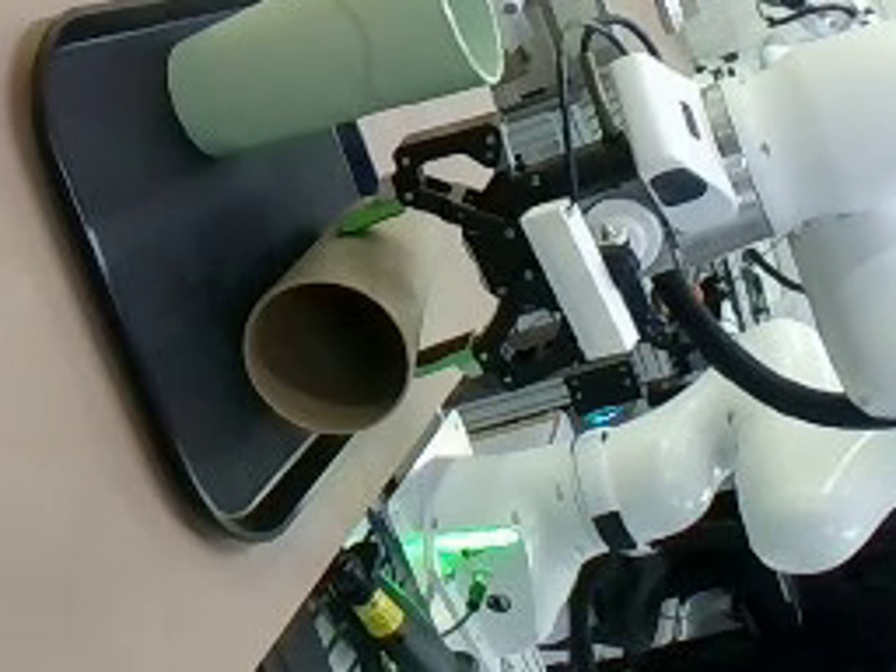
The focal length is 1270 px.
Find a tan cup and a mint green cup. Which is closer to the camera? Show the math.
Tan cup: at (330, 337), depth: about 67.6 cm
Mint green cup: at (393, 29), depth: about 58.5 cm
Depths: 58.5 < 67.6
Answer: mint green cup
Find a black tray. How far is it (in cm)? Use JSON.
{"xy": [183, 232], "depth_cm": 61.0}
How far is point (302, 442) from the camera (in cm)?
66.7
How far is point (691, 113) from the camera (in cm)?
59.6
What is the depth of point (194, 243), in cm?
61.6
